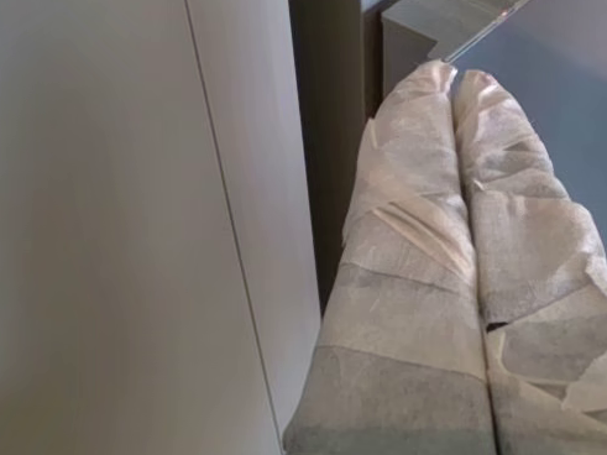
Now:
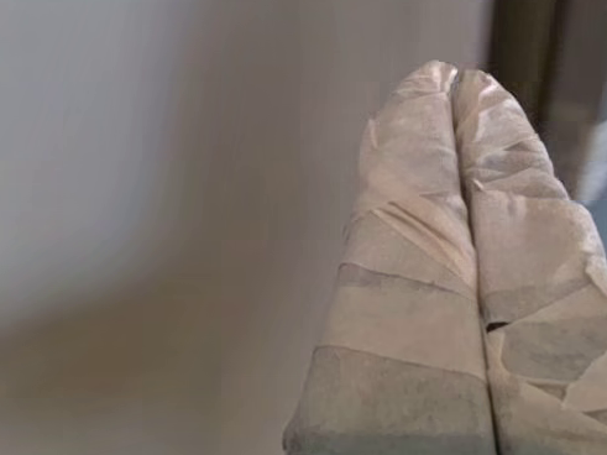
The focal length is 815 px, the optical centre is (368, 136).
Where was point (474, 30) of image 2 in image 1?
[287, 98]
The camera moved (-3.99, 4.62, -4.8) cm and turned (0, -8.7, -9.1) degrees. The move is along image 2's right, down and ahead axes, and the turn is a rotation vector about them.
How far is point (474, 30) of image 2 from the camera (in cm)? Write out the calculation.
In image 1: (287, 98)
Lens distortion: small
Without the rotation = (287, 98) rotated by (0, 8.7, 9.1) degrees = (418, 96)
Shift in y = 96 - 30 = 66 px
Pixels from centre = 96 - 136 = -40 px
Depth = (focal length * move down - pixels from centre * move ahead) / shift = (815 * 4.62 - (-40) * (-4.8)) / 66 = (3765.3 - 192) / 66 = 3573.3 / 66 = 54.1 cm
